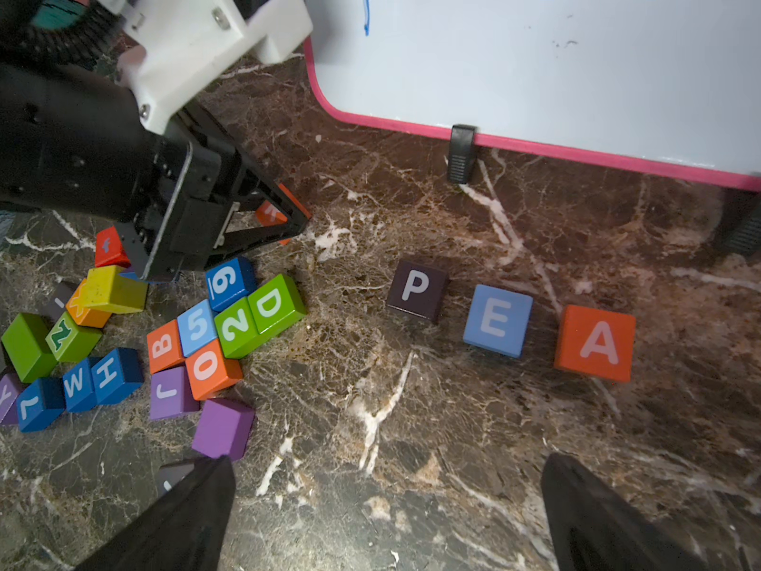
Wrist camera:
If the cube at [33, 359] were picked up and set down at the purple block at [226, 421], which way would it have moved across the image: left or right?
Right
Would a 10 cm advance of the gripper push its fingertips past the spot where they're even with the purple block at [226, 421]?
Yes
If the gripper moves 40 cm forward, will its fingertips overshoot the cube at [33, 359]?
Yes
